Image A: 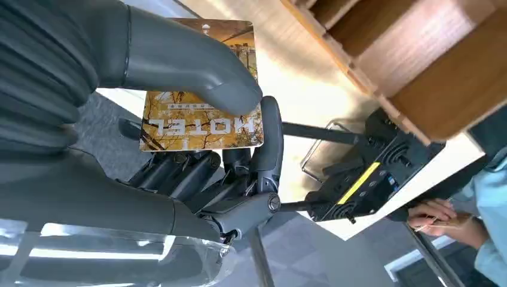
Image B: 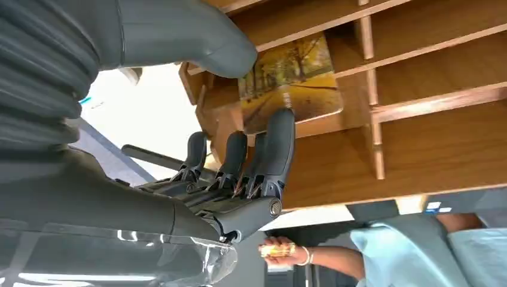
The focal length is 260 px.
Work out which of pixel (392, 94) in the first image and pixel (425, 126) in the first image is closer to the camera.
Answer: Pixel (425, 126) in the first image.
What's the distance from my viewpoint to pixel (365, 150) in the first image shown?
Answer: 30 centimeters or so.
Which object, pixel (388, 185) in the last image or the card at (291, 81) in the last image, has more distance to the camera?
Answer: I think pixel (388, 185) in the last image.
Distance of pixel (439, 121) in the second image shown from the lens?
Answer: 19 centimeters or so.
